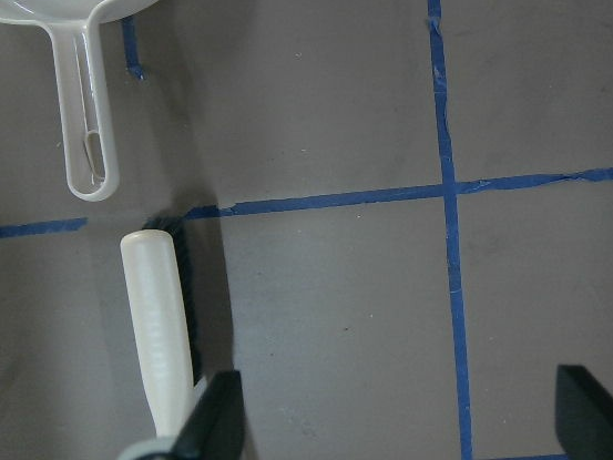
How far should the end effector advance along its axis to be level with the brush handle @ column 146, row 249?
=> 22.1 centimetres
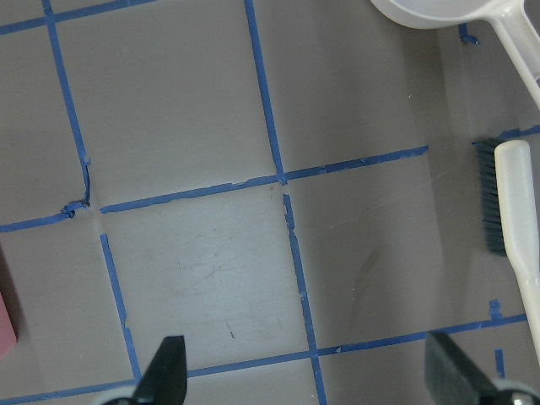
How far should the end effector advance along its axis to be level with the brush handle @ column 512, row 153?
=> 28.2 centimetres
